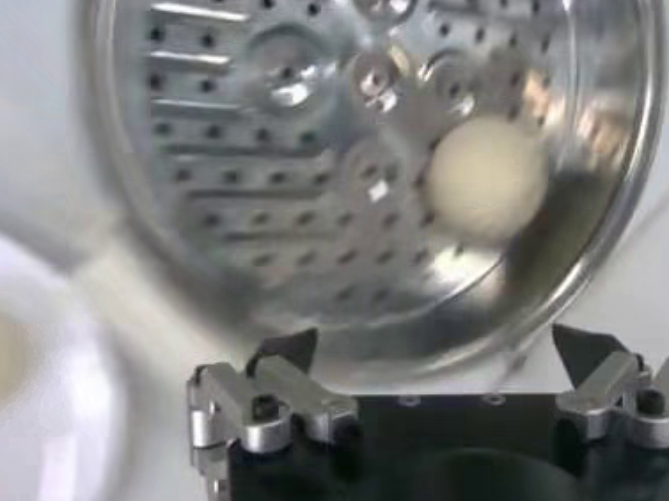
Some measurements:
Find the depth of the steamer. Give it in cm. Use a full sentence.
Answer:
Relative to the camera, the steamer sits at a depth of 31.4 centimeters.
Not the length, the width: how wide is the baozi in cm? Use a full sentence.
Answer:
Width-wise, the baozi comes in at 7.0 centimeters.
Camera-to-baozi range in cm? Use a full sentence.
Answer:
Looking through the camera, the baozi is about 33.3 centimeters away.
